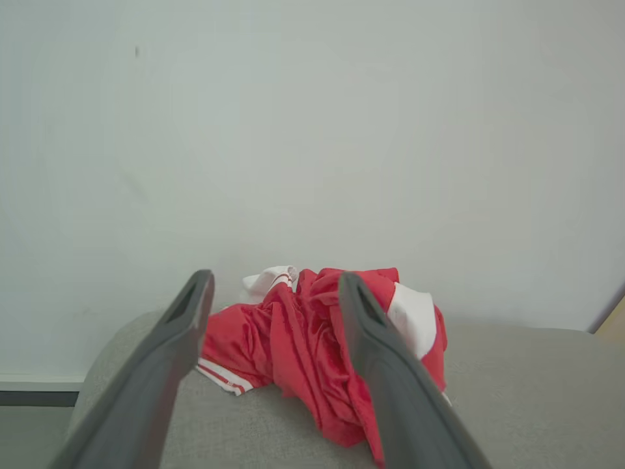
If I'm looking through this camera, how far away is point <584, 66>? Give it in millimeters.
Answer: 610
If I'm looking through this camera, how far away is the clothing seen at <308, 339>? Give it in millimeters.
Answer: 250
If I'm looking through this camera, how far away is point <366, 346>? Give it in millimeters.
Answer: 81
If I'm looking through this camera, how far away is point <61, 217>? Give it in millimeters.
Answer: 392
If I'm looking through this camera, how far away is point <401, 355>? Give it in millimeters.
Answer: 74
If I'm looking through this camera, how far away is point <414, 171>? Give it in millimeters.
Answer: 570
